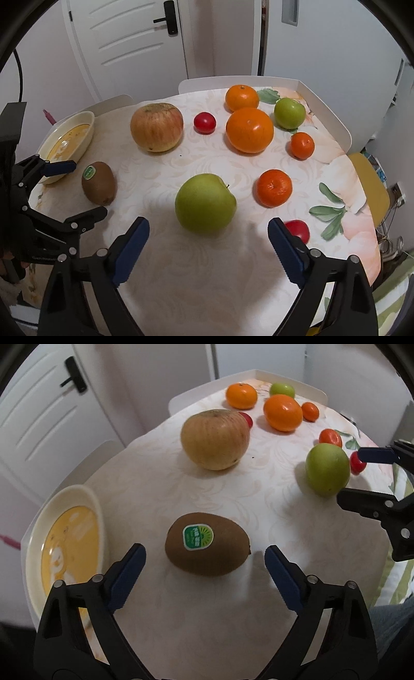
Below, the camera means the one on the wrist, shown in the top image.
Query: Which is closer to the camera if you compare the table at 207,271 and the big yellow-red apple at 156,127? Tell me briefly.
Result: Should be the table.
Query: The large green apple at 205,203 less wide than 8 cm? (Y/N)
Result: Y
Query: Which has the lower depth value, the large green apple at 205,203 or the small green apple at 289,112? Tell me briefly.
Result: Going with the large green apple.
